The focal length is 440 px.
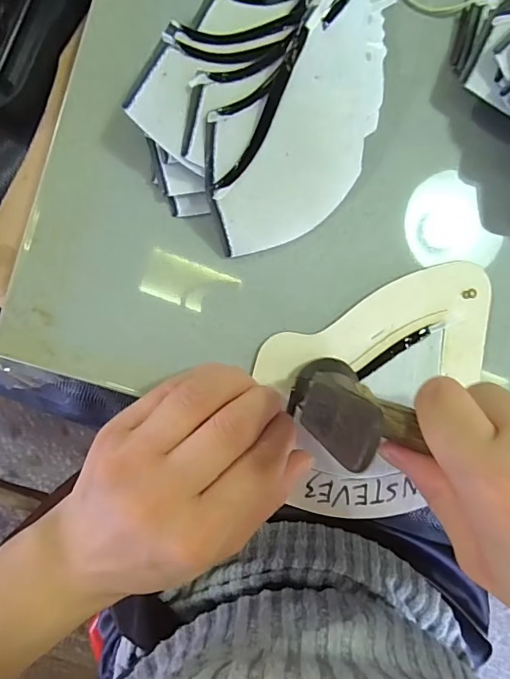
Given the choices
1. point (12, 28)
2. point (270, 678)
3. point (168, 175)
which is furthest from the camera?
point (12, 28)

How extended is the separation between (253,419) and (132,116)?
0.138 metres

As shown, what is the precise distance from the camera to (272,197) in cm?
20.3

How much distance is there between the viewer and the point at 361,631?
24.4cm

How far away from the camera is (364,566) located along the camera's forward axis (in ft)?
1.073

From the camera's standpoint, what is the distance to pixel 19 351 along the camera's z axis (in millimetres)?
208

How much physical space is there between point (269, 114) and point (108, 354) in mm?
132

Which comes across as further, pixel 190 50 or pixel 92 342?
pixel 92 342

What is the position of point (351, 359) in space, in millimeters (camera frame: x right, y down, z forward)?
(48, 10, 217)

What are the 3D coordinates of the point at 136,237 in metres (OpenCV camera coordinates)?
(-0.058, -0.050, 0.212)

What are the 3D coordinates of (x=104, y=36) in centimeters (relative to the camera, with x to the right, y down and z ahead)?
(-7.1, -14.3, 20.6)

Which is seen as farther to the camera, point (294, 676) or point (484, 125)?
point (484, 125)

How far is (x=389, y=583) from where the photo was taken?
332mm

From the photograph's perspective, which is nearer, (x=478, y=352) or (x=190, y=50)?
(x=190, y=50)

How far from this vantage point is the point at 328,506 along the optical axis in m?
0.222

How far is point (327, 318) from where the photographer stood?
21.9cm

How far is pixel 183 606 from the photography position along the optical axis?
314mm

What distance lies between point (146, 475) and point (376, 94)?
20.1cm

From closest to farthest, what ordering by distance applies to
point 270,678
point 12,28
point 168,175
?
point 270,678
point 168,175
point 12,28

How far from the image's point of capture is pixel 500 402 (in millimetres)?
164

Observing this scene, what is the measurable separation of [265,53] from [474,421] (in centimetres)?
17.0

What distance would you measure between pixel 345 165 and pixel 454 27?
0.310 feet

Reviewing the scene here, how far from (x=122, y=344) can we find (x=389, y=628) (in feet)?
0.744
